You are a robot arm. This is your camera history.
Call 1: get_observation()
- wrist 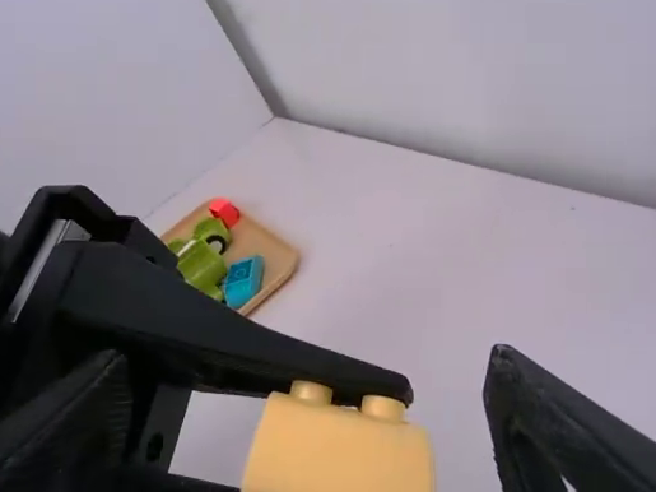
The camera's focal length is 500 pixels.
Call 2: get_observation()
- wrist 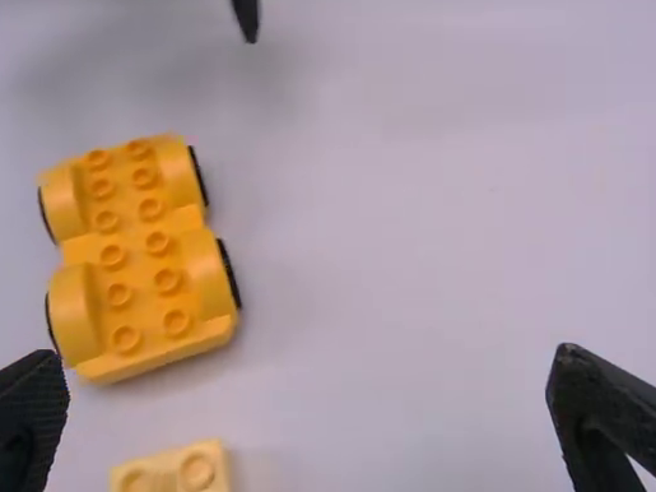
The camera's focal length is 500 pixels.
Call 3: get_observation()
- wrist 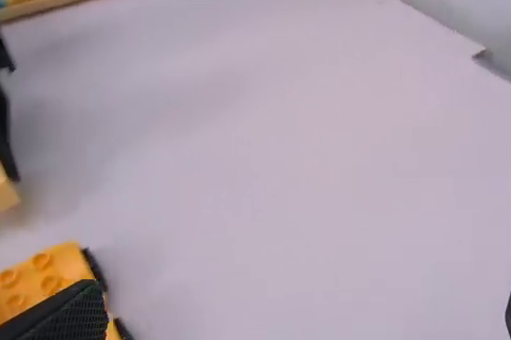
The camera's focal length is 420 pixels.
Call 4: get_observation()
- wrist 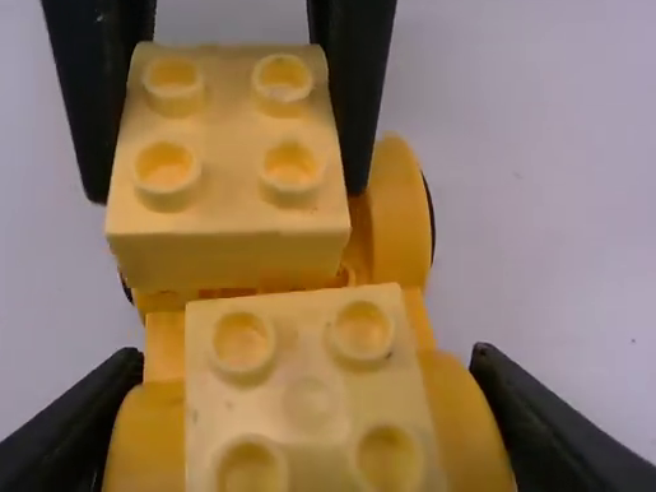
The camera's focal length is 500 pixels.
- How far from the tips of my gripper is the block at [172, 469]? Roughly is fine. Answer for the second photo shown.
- 3 inches
